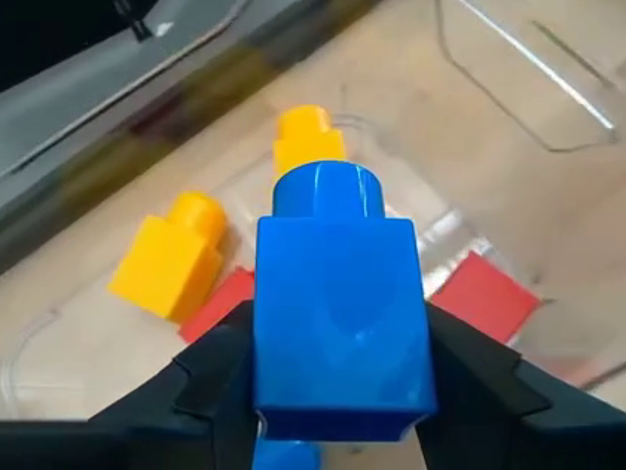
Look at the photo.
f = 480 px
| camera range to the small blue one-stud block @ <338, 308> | 3.5 in |
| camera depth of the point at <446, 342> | 3.2 in |
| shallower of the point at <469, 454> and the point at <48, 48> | the point at <469, 454> |
